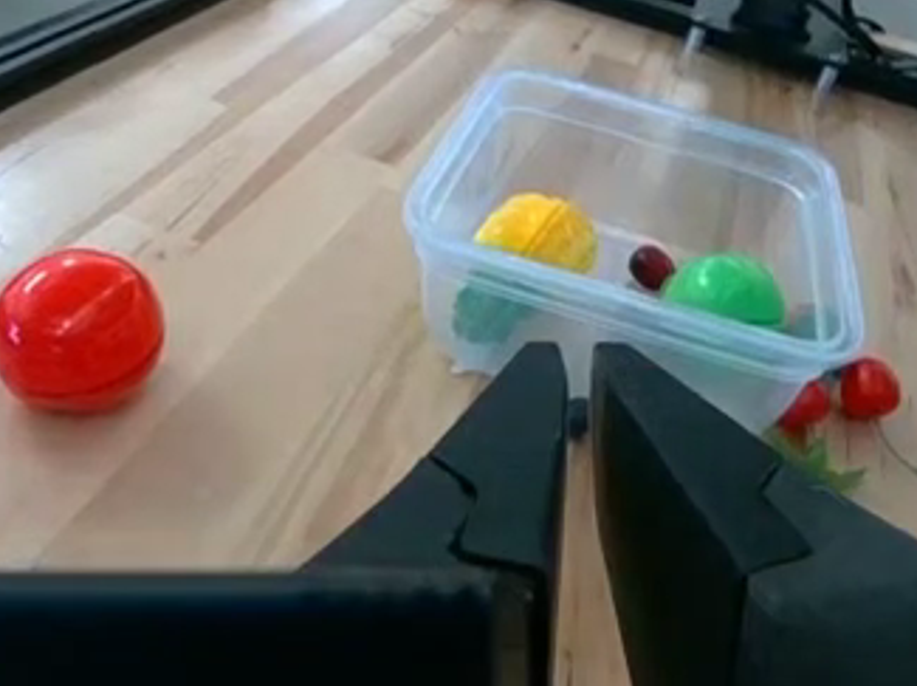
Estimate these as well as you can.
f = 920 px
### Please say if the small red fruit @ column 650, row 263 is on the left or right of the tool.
Right, judging by the image.

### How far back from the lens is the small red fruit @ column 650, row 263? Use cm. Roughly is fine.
Estimated at 42 cm.

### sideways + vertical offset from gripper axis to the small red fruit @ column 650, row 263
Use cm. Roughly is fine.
It's 5 cm right and 10 cm down in the gripper's frame.

